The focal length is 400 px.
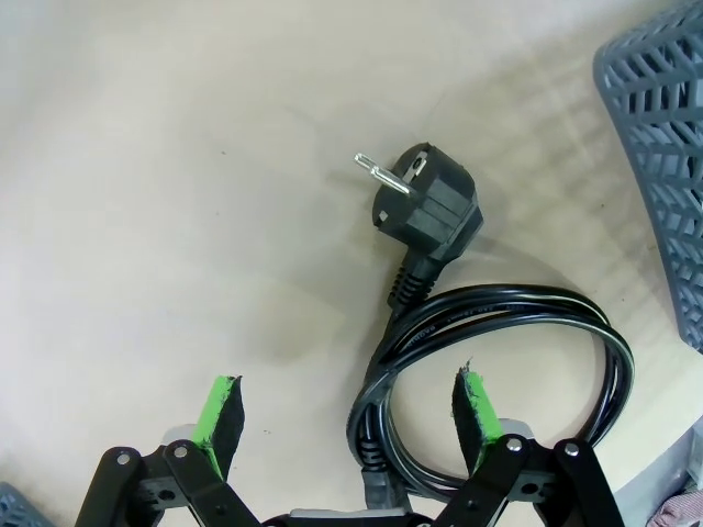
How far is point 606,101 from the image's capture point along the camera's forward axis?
0.509 ft

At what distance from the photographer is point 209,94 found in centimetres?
15.0

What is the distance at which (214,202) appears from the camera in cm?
16.2

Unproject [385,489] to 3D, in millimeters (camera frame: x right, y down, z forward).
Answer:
(17, 105, 173)

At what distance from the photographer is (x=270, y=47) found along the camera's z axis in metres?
0.146

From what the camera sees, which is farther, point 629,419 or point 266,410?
point 629,419

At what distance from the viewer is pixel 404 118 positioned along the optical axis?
15.7 cm

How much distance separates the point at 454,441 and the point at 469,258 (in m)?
0.103

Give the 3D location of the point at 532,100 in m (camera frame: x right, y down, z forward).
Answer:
(0.083, -0.079, 0.157)

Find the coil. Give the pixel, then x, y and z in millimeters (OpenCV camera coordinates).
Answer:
(516, 313), at (71, 17, 159)

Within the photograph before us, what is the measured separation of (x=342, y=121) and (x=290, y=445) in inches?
6.32

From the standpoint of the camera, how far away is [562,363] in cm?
19.2

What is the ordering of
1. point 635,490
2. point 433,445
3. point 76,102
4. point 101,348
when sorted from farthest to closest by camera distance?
point 635,490 > point 433,445 > point 101,348 > point 76,102

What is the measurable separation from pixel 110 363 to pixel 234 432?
3.76 inches

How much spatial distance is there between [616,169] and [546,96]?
2.16 inches

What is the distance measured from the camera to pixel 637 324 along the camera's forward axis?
7.52 inches

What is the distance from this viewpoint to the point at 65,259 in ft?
0.536

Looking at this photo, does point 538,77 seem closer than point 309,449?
Yes
